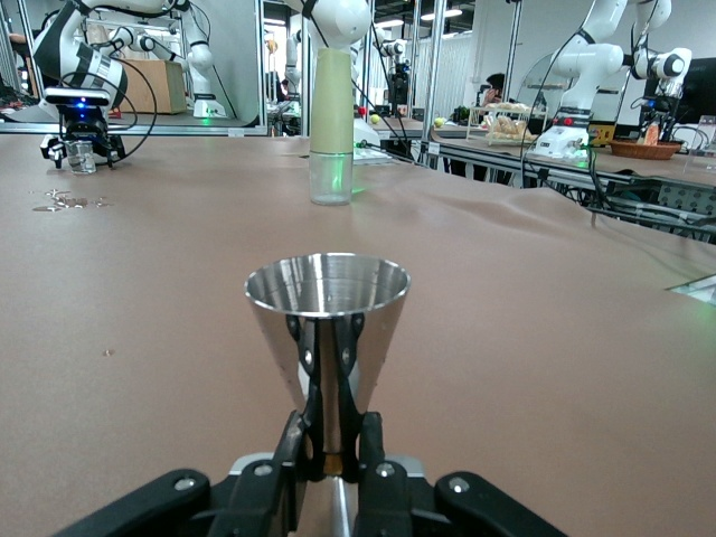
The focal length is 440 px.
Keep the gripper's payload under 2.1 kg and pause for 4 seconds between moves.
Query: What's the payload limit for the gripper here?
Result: 2.1 kg
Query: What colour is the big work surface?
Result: Brown
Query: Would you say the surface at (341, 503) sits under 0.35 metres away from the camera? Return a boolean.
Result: True
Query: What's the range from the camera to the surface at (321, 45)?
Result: ~1.077 metres.
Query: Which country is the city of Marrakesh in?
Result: Morocco
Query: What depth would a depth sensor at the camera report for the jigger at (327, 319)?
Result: ~0.106 metres.
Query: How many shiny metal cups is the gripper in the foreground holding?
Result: Just one
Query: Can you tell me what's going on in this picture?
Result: A black gripper holds a shiny metal jigger over a brown table, with white robot arms and other equipment in the background of a lab-like room.
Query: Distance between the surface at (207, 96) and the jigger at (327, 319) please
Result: ~3.098 metres.
